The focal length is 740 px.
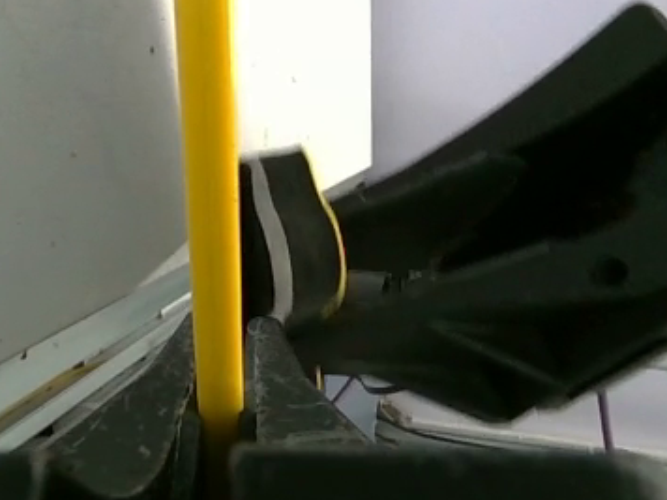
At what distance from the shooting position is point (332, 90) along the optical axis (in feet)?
2.152

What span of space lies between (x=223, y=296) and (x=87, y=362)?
0.261m

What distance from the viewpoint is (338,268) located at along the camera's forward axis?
18.0 cm

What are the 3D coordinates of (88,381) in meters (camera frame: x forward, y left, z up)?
(0.329, 0.112, -0.060)

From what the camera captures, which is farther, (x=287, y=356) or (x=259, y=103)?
(x=259, y=103)

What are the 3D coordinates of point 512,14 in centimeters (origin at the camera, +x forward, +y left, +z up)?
(78.5, -18.5, 24.7)

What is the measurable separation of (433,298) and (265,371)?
3.42 inches

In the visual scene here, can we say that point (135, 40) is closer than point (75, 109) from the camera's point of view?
No

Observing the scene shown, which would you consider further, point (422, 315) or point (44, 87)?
point (44, 87)

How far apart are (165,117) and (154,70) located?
2.5 centimetres

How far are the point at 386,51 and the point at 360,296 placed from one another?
2.227 feet

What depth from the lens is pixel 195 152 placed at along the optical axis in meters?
0.077

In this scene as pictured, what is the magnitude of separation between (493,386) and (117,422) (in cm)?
14.9

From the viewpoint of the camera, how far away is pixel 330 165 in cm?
66.3

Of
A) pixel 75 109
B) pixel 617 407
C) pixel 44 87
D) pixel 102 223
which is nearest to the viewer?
pixel 44 87

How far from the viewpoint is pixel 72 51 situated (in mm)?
290

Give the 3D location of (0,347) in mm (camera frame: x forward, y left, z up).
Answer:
(262, 123, -36)

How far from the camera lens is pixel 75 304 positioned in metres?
0.305

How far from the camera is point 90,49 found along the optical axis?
30.4 centimetres

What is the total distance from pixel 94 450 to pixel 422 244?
15.6 centimetres

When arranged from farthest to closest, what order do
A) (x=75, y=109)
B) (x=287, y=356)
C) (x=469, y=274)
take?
(x=75, y=109), (x=469, y=274), (x=287, y=356)

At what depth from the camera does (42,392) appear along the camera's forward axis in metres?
0.295

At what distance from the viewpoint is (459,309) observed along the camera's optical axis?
0.623 feet
